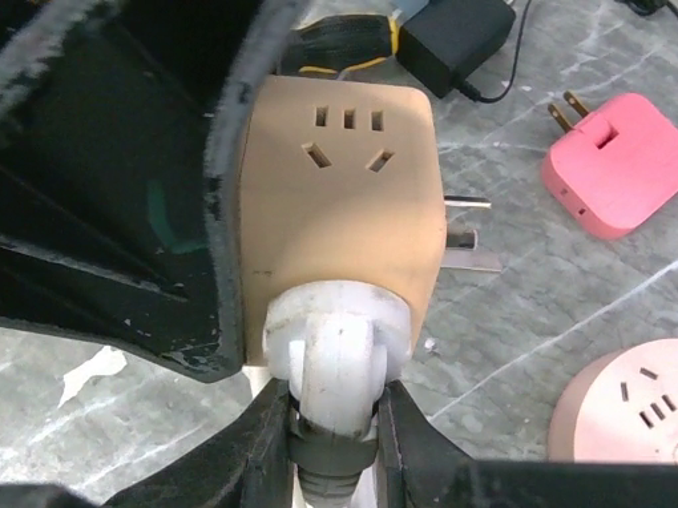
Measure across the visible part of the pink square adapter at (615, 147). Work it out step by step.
Real size ≈ 6.7 cm
Edge pixels: (559, 199), (657, 110)
Size in pixels = √((657 - 559)² + (199 - 110)²) = 132 px
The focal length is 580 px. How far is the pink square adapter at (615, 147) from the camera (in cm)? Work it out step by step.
Distance = focal length · real size / size in pixels = 580 · 6.7 / 132 = 29.4 cm
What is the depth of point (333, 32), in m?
0.273
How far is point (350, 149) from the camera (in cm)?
12.4
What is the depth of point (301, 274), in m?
0.119
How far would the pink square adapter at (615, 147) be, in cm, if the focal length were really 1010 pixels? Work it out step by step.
Distance = focal length · real size / size in pixels = 1010 · 6.7 / 132 = 51.3 cm
